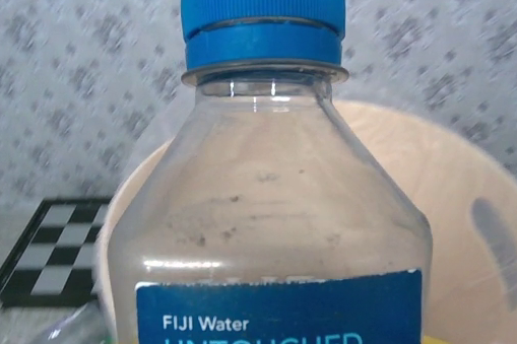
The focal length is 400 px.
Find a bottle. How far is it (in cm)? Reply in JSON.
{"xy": [268, 254], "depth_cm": 5.5}
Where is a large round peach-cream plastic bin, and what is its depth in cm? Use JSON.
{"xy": [499, 303], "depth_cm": 24.3}
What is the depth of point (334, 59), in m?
0.073
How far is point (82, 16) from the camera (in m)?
0.469
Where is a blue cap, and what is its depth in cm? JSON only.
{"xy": [251, 5], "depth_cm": 6.6}
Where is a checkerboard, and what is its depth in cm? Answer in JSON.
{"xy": [45, 273], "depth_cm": 52.8}
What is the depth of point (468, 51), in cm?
45.3
